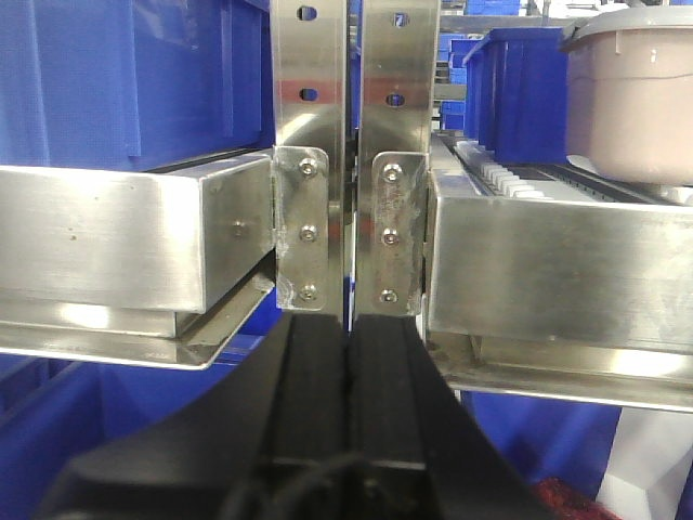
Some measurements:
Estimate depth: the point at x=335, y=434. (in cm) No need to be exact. 7 cm.
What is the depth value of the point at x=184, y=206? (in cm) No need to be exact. 25 cm.
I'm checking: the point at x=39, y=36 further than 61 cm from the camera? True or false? False.
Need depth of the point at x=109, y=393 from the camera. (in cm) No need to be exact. 86 cm.
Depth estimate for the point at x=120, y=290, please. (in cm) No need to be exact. 26 cm.
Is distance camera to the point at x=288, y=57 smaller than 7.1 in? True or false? False.
